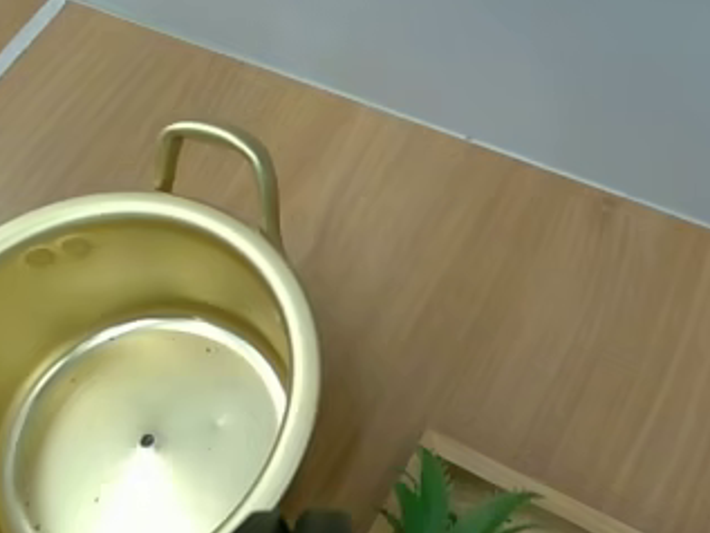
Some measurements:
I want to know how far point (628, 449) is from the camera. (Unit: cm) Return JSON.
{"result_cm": 33.8}
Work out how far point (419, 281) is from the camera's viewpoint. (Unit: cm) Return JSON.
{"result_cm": 39.2}
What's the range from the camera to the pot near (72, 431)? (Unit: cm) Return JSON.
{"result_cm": 36.9}
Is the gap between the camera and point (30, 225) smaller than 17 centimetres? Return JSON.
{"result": false}
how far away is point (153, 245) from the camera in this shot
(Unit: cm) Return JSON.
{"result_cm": 35.2}
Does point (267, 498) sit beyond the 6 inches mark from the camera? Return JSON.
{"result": true}
